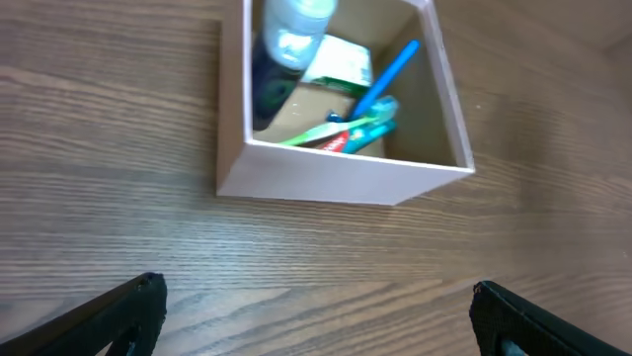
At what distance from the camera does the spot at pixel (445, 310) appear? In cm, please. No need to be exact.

The depth is 33 cm.

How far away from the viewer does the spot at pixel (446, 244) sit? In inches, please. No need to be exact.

About 14 in from the camera.

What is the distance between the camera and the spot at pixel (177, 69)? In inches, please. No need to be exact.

The depth is 11 in.

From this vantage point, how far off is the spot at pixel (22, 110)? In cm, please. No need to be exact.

Its depth is about 22 cm.

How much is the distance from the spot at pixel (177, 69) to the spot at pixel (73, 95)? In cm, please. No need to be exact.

I'd say 8 cm.

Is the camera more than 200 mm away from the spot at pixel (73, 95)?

Yes.

